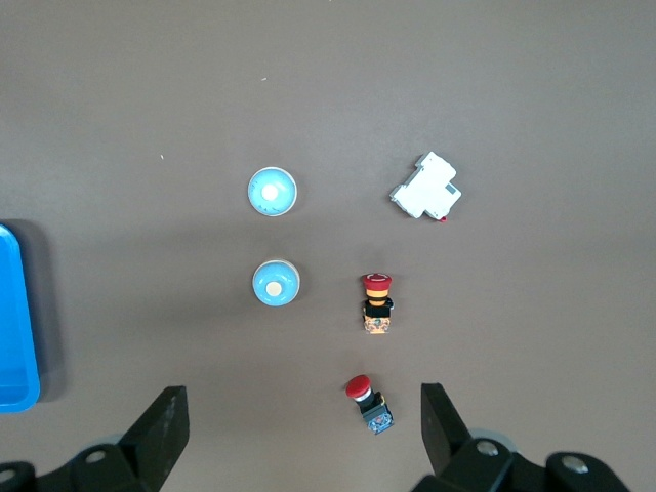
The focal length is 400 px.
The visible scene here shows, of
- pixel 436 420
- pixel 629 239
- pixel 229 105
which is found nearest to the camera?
pixel 436 420

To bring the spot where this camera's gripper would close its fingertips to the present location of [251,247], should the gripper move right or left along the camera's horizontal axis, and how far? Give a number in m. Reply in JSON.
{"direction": "left", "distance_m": 0.096}

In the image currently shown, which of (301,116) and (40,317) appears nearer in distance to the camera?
(301,116)

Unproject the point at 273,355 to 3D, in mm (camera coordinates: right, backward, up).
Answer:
(-82, -565, -153)

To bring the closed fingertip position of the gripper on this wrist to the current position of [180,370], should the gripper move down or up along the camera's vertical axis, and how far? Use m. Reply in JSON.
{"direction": "down", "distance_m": 0.117}

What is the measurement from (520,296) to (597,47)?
1.111ft

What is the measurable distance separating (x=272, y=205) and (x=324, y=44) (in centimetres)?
21.4

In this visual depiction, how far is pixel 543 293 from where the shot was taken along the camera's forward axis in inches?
21.93

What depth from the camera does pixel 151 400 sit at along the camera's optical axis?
57.4 cm

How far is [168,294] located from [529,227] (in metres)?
0.506

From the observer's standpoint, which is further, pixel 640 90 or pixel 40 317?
pixel 40 317

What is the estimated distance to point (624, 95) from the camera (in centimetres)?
51.4

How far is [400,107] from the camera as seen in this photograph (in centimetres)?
51.3

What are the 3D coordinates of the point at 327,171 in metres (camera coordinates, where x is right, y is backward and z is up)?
(-0.004, -0.525, 0.100)

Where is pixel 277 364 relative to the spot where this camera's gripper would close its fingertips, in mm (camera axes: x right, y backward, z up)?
(-66, -404, -108)

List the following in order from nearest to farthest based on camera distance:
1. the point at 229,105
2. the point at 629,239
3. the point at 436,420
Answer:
1. the point at 436,420
2. the point at 229,105
3. the point at 629,239

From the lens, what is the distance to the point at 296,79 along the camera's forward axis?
1.658ft

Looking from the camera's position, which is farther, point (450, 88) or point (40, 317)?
point (40, 317)

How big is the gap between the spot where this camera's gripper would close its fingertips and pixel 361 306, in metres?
0.397

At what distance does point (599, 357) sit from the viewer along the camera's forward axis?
574 millimetres

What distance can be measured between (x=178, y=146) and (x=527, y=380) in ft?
1.939

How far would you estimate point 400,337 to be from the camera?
564mm

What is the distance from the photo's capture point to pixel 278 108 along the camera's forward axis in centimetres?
51.1

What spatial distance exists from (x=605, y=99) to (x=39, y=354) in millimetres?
849

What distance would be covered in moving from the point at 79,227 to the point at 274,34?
36.1 centimetres

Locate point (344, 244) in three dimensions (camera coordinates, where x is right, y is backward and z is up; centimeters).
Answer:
(2.0, -54.1, 0.4)

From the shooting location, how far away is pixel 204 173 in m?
0.522
